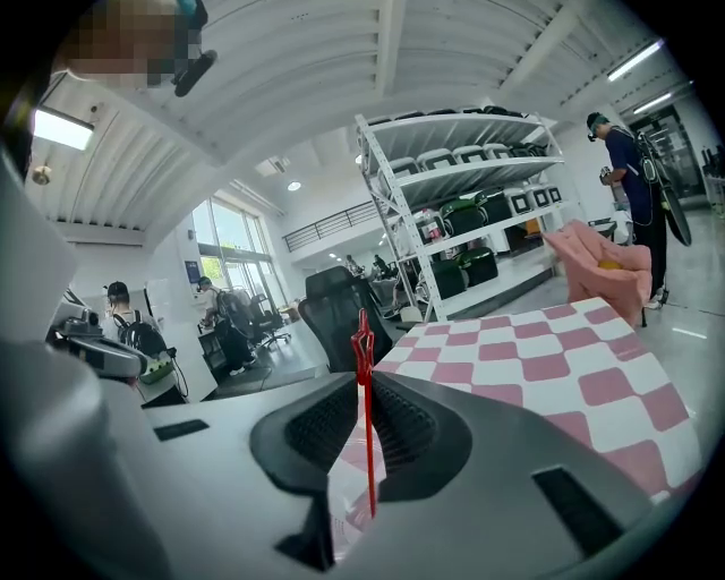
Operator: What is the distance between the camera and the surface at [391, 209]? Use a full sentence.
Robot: Seen from the camera, the surface at [391, 209] lies at a depth of 1.30 metres.
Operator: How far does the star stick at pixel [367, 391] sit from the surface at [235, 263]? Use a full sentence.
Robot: The real-world distance between the surface at [235, 263] and the star stick at pixel [367, 391] is approximately 5.65 metres.
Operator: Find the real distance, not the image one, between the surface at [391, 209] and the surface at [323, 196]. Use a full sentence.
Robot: The 3D distance between the surface at [391, 209] and the surface at [323, 196] comes to 5.90 metres.
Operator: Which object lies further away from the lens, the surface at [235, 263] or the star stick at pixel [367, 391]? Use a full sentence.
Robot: Of the surface at [235, 263] and the star stick at pixel [367, 391], the camera is farther from the surface at [235, 263].
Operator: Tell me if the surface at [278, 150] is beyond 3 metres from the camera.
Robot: Nope.
